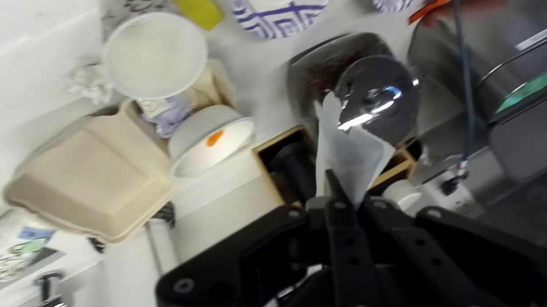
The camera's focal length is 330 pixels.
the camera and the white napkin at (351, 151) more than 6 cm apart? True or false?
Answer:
true
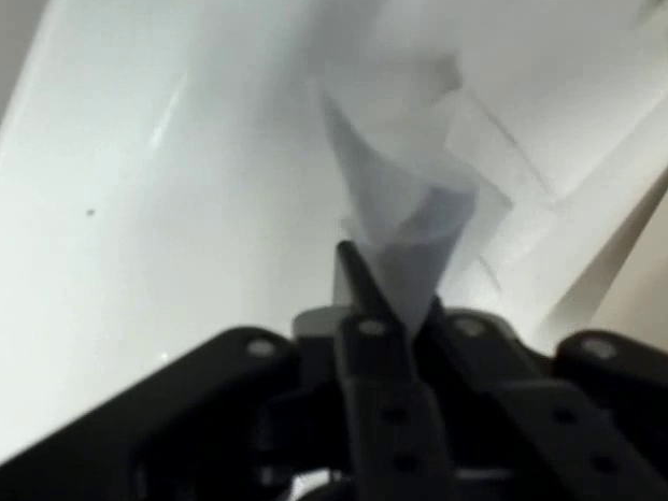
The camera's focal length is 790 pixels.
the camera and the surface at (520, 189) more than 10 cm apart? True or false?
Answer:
true
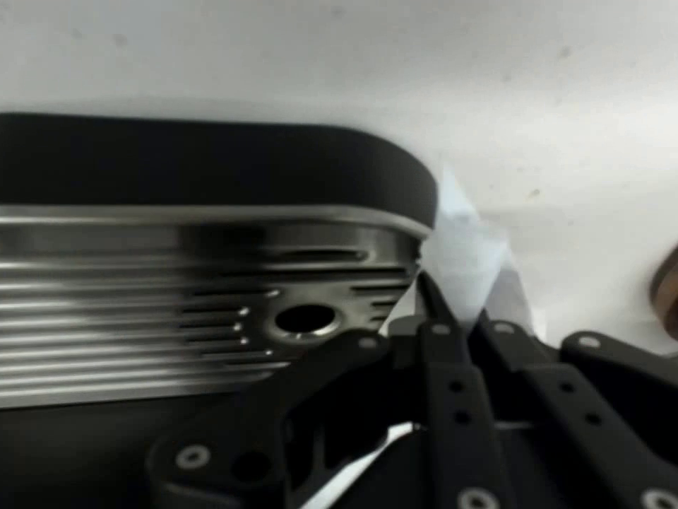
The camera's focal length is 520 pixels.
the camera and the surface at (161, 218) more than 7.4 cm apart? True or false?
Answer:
true
